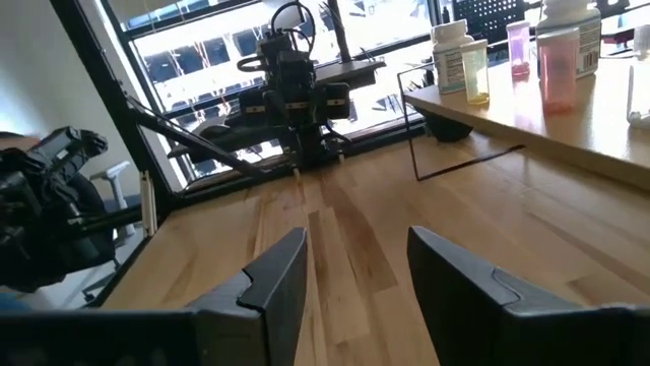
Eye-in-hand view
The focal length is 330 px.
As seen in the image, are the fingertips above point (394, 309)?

Yes.

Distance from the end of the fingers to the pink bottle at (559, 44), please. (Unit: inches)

I'd put it at 9.7 inches.

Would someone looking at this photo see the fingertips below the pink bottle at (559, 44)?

Yes.

